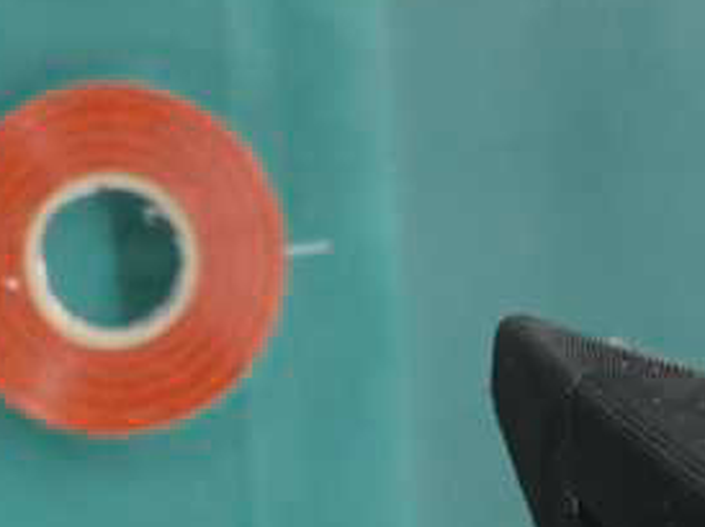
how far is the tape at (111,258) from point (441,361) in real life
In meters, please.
0.080
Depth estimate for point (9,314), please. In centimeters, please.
34.6
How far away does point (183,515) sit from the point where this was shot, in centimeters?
37.1
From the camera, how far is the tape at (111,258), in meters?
0.368
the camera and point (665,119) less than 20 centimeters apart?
No
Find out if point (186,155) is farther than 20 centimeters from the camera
Yes
